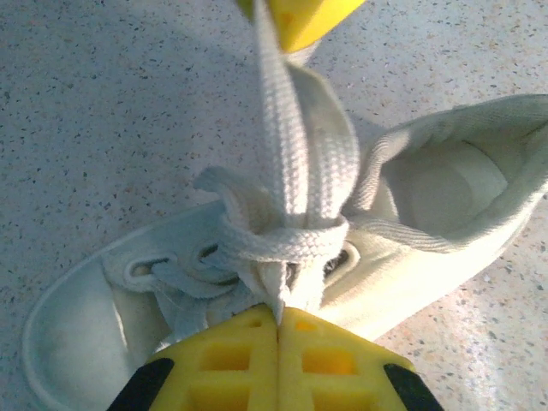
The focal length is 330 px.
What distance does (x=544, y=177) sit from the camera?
0.118 meters

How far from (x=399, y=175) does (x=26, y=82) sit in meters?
0.262

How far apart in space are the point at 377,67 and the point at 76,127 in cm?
21.3

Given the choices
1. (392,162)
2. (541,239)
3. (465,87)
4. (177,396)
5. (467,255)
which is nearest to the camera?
(177,396)

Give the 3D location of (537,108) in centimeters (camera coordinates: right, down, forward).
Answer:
(9.6, -3.5, 12.0)

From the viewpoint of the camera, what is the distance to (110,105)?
229 millimetres

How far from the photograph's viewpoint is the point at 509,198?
0.123m

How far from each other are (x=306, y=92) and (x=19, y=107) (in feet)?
0.764

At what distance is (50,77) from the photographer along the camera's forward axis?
238mm

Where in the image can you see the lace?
(287, 145)

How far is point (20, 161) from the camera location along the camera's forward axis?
0.705ft

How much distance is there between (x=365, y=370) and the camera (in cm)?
6.1

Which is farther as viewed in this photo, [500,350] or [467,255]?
[500,350]

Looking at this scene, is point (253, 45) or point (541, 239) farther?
point (253, 45)

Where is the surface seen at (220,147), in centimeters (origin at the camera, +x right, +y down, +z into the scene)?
(-3.5, -3.7, 21.6)

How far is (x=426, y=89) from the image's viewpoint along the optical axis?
0.229 m

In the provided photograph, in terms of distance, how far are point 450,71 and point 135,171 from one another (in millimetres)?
227

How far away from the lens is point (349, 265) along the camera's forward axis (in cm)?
10.8
